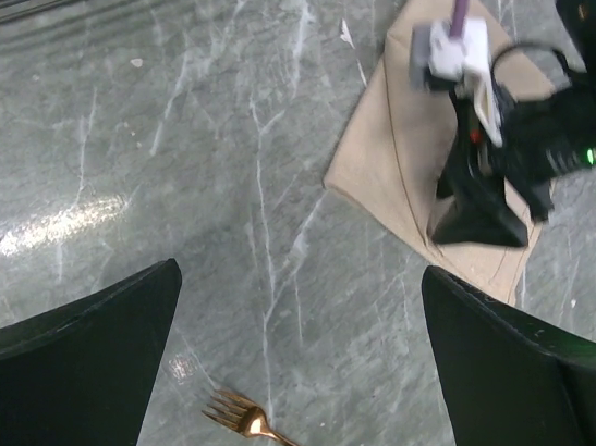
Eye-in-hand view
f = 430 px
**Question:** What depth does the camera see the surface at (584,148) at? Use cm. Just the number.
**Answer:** 25.2

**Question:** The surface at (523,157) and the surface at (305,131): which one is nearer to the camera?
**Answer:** surface at (523,157)

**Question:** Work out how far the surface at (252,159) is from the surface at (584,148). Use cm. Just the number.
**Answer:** 22.7

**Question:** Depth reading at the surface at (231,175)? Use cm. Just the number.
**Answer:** 32.8

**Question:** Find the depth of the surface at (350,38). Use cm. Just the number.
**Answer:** 37.3

